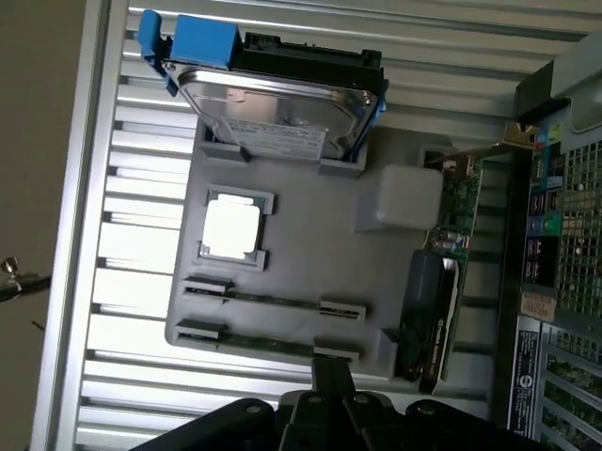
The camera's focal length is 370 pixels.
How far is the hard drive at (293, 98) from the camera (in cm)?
18.2
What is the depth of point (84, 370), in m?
0.32
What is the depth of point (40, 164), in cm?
123.8
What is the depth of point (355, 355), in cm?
28.5
